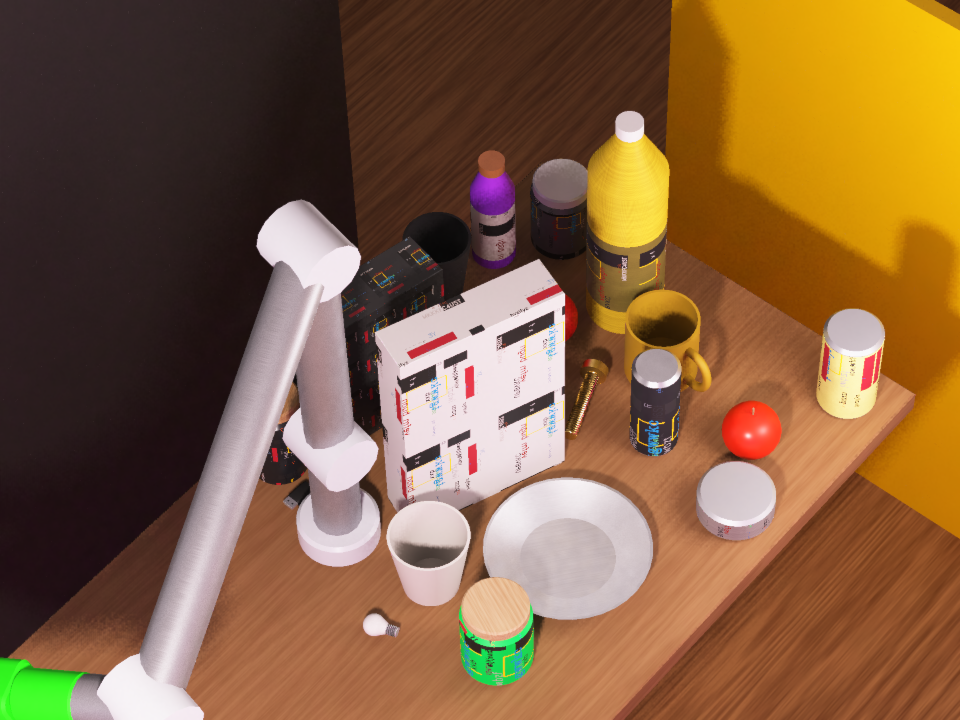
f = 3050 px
Could you tell me how far apart the bulb at (379, 626) and the bottle at (492, 213) really are? Answer: 0.51 m.
how far away is the plate at (570, 547) from the camera in this shot Answer: 3.26 m.
1.7 m: is the bottle at (492, 213) farther than that from the camera? Answer: Yes.
At what distance from the camera does the spot at (478, 364) appear? Answer: 3.11 m.
How far off is the bulb at (379, 626) from whoever took this picture? Answer: 3.19 m.
camera to the mug at (668, 332) distance pls Answer: 3.42 m.
From the camera, how far is the spot at (393, 488)? Answer: 3.27 m.
